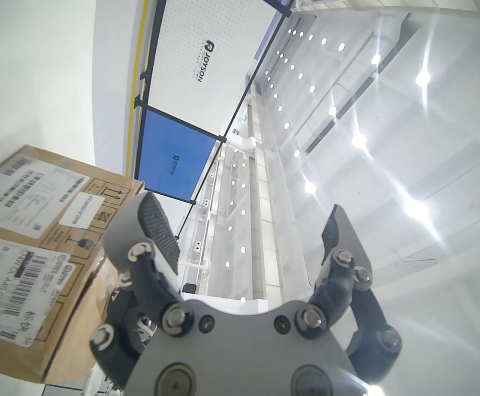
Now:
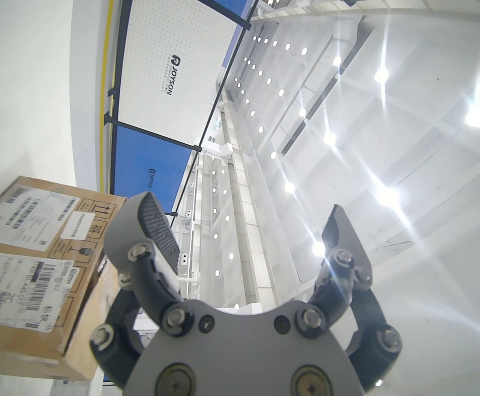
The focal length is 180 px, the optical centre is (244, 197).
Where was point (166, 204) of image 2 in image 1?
[186, 191]
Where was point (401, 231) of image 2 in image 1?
[425, 248]
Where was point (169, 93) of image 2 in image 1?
[200, 80]
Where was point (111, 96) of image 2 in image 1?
[143, 79]
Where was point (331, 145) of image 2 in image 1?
[360, 148]
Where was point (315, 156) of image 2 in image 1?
[342, 158]
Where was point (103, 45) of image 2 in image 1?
[139, 26]
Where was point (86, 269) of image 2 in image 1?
[84, 267]
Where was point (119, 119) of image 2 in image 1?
[149, 103]
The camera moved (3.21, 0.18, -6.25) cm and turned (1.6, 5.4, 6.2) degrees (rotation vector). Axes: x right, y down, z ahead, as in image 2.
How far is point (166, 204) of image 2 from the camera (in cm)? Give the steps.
Match in image 1: (186, 191)
Lens distortion: small
With the camera's turn undone = (186, 191) rotated by (-1.6, -5.4, -6.2) degrees = (167, 203)
Disparity in x = 167 - 166 = 1 px, too small to triangulate
Depth by eye ≈ 312.5 cm
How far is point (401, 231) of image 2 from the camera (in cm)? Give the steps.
Match in image 1: (425, 248)
Lens distortion: too large to triangulate
Depth by eye ≈ 522.3 cm
